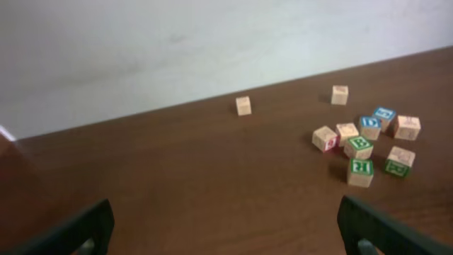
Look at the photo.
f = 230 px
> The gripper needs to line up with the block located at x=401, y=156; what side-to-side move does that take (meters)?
It's 0.267 m to the right.
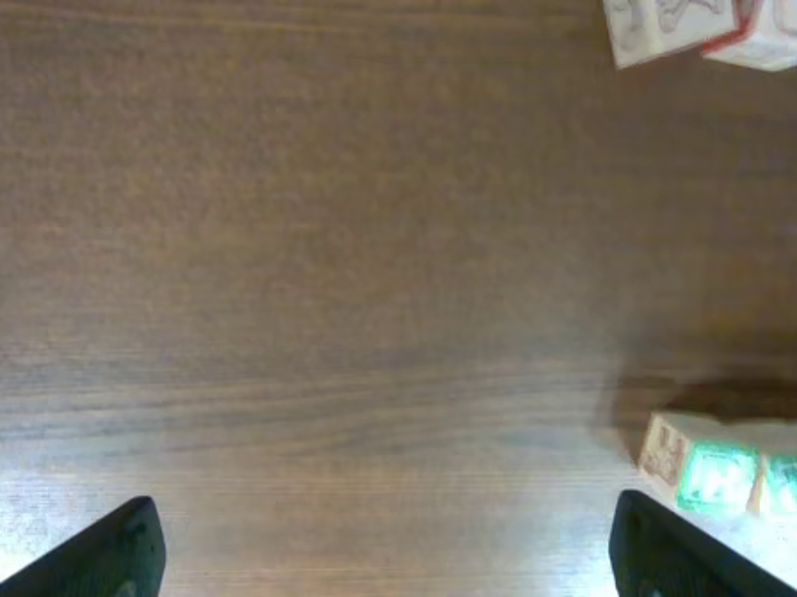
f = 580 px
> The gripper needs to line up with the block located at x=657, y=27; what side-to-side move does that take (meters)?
It's 0.090 m to the right.
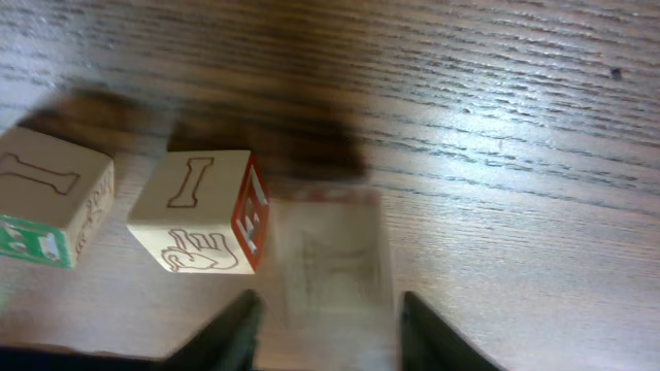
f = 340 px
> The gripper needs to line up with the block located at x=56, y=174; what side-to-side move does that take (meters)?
It's 0.082 m to the left.
